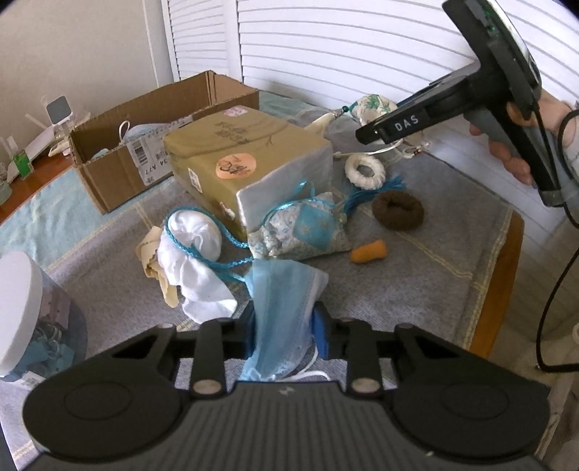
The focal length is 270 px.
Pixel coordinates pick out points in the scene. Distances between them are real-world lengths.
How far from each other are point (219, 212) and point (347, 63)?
29.9 centimetres

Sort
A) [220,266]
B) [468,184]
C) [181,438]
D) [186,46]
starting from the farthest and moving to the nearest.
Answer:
[186,46] → [468,184] → [220,266] → [181,438]

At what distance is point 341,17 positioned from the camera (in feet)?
0.902

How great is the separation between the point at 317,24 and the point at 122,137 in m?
0.333

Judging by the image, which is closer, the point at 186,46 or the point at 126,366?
the point at 126,366

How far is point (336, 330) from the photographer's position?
0.336 ft

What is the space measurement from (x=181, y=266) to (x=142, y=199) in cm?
14.1

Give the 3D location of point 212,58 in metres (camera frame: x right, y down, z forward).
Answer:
(-0.198, -0.494, 0.580)

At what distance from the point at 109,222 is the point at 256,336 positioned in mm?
219

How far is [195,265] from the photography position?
0.552ft

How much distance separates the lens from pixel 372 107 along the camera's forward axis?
25.5 centimetres

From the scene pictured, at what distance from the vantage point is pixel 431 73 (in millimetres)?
247

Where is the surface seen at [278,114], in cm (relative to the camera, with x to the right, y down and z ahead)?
(-1.1, -18.7, 36.3)

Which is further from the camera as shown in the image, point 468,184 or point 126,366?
point 468,184

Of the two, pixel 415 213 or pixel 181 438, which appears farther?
pixel 415 213

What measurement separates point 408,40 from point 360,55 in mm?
81

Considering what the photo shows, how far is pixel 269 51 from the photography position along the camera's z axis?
1.336 ft

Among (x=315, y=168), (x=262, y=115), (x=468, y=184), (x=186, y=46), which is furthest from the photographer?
(x=186, y=46)

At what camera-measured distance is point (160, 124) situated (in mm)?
318

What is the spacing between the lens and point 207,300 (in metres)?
0.163

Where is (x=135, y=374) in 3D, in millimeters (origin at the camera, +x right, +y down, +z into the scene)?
(-41, 36, 58)

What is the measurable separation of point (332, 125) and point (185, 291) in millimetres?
280

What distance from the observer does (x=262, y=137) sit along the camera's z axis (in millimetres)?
208
